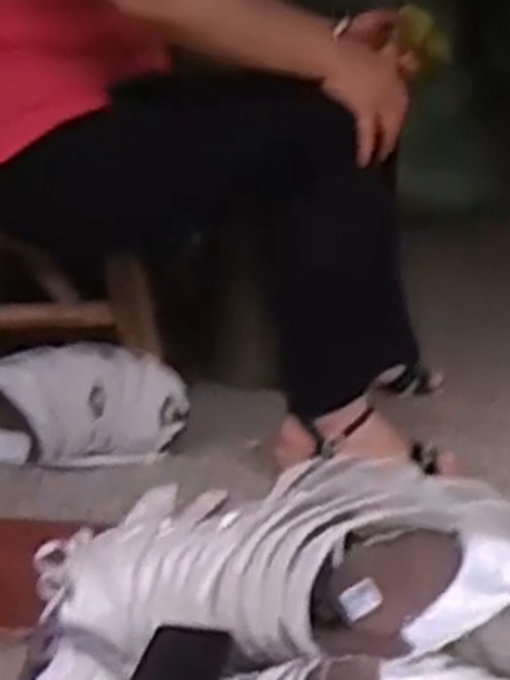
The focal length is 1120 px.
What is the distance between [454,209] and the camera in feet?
7.309

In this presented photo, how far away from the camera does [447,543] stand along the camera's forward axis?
947 millimetres

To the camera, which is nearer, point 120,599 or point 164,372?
point 120,599

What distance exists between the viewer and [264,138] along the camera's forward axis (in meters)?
1.450

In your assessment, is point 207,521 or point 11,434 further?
point 11,434

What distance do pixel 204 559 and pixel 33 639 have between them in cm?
17.0

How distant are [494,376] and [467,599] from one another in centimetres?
68.7

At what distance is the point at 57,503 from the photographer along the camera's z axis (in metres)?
1.336

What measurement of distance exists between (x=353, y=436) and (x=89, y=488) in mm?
328

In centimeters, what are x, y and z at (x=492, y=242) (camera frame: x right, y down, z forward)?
(43.8, -17.5, 217.9)

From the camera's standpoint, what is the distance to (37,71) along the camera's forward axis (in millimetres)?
1276

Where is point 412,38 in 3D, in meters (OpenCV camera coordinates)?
(0.160, -0.307, 1.230)

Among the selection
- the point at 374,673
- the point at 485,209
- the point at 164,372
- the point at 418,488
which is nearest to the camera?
the point at 374,673

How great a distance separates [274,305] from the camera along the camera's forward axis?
1.532 meters

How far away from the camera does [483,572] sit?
95.1 cm

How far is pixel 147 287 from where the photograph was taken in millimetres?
1455

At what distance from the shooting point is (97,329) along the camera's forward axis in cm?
146.0

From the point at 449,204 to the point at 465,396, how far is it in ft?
2.533

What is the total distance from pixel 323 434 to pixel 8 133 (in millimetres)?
501

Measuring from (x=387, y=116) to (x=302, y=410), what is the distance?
335mm

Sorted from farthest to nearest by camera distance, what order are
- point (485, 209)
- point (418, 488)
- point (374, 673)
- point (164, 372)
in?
point (485, 209) > point (164, 372) > point (418, 488) > point (374, 673)

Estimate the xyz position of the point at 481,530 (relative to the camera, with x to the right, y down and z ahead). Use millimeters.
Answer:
(183, 155, 913)

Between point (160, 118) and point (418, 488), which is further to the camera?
point (160, 118)
